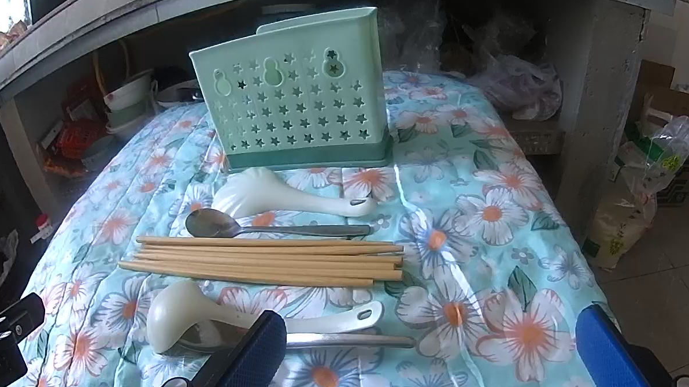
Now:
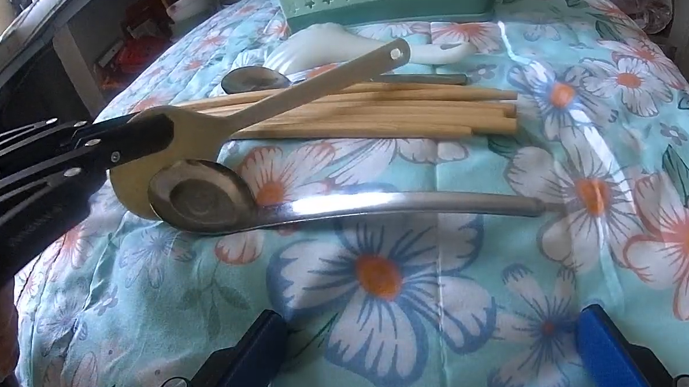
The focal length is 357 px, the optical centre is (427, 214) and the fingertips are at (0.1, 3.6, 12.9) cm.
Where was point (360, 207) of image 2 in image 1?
[310, 342]
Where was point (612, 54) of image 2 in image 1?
[483, 186]
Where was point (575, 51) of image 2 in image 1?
[454, 189]
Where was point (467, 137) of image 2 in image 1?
[371, 285]
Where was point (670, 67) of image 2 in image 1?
[533, 188]
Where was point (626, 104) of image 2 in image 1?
[485, 238]
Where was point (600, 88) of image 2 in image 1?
[467, 227]
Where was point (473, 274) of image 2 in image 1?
[379, 371]
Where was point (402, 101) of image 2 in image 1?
[326, 257]
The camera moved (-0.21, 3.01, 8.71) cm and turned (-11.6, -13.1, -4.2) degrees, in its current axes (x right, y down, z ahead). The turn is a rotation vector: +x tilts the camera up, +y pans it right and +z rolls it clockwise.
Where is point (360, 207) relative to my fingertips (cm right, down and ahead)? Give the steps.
Same point in image 1: (310, 342)
Lens distortion: too large to triangulate
Depth by eye ≈ 11.8 cm
Right of the camera = (x − centre x) × depth / focal length = (360 − 427) × 11.8 / 357 = -2.2 cm
Down from the camera = (y − centre y) × depth / focal length = (207 − 214) × 11.8 / 357 = -0.2 cm
Offset = (right, down, depth) − fingertips = (-2.2, -0.2, 11.8) − (0.1, 3.6, 12.9) = (-2.3, -3.8, -1.1) cm
Between the fingers? no
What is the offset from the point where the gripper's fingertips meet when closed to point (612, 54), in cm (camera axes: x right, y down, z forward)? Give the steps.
Same point in image 1: (483, 186)
Lens distortion: too large to triangulate
Depth by eye ≈ 20.7 cm
Right of the camera ≈ 12.9 cm
Down from the camera ≈ -11.3 cm
Offset = (right, down, depth) − fingertips = (12.9, -11.3, 20.7) − (0.1, 3.6, 12.9) = (12.8, -14.9, 7.8) cm
Between the fingers? no
